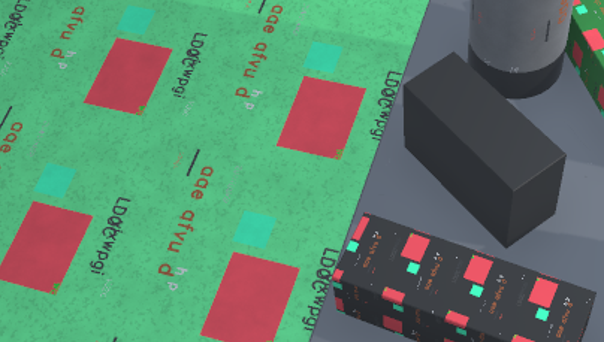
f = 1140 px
Q: Which of point [274, 111] and point [435, 179] is the camera farther from?
A: point [274, 111]
Q: What's the distance from my viewpoint to point [437, 81]?
A: I'd say 96.4 cm.
Q: how far apart point [274, 111] and point [547, 251]
A: Somewhere around 99.8 cm.
